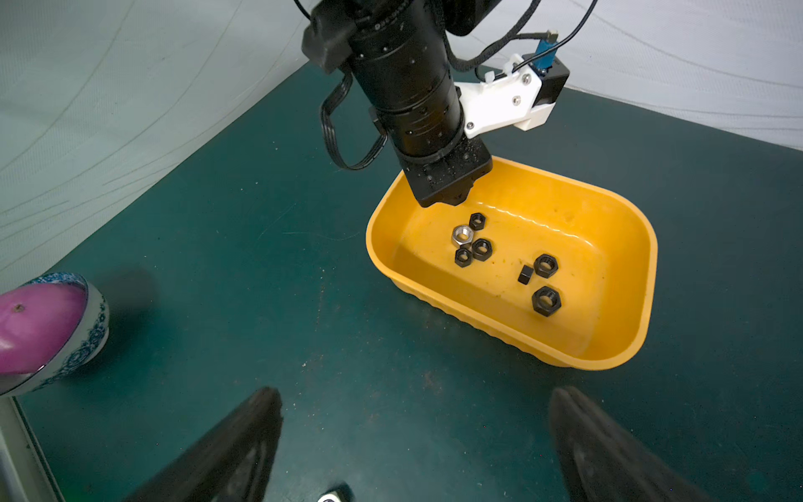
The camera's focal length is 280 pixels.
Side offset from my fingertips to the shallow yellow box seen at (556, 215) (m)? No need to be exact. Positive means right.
0.16

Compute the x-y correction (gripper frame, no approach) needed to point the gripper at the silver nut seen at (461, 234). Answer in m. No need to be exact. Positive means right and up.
[0.06, -0.05]

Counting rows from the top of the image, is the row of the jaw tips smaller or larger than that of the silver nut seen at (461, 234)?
larger

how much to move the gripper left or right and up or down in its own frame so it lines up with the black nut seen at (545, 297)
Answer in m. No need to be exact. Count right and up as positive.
[0.14, -0.09]

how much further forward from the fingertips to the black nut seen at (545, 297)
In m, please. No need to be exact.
0.18

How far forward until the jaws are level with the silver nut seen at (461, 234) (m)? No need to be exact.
0.25

